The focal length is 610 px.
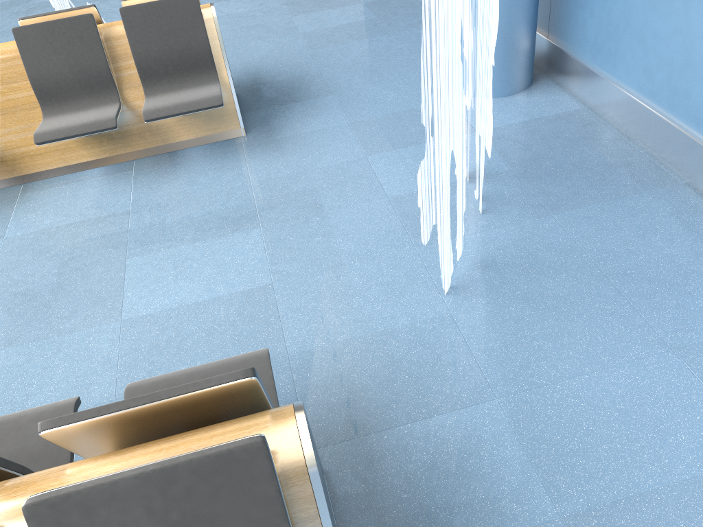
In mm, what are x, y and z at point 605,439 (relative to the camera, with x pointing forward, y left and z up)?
(2142, -893, -620)

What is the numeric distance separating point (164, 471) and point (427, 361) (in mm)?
1456

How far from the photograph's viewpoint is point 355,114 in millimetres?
4276

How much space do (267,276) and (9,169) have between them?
7.20ft

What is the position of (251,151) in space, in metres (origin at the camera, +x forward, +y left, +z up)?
(4.04, 0.66, 0.75)

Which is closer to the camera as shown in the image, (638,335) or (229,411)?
(229,411)

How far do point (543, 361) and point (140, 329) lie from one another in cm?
181

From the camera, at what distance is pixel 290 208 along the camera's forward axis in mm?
3477

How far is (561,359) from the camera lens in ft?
7.98

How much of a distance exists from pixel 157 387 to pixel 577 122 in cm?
305

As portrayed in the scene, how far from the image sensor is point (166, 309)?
2936 mm

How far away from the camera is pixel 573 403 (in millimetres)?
2271

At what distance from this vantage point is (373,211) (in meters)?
3.36

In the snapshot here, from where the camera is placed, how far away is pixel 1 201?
3913 mm

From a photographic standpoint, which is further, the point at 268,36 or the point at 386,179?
the point at 268,36

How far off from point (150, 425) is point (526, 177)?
2612mm

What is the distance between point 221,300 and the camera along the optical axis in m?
2.94

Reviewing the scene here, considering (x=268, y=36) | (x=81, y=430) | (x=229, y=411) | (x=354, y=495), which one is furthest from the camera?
(x=268, y=36)

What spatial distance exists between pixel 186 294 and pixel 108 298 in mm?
401

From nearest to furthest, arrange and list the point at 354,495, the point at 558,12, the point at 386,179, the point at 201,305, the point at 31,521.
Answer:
the point at 31,521 < the point at 354,495 < the point at 201,305 < the point at 386,179 < the point at 558,12

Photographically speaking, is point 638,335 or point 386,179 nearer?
point 638,335

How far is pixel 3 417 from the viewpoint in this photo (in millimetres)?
2014

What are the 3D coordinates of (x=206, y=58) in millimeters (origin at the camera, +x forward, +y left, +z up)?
(3977, 944, 1339)
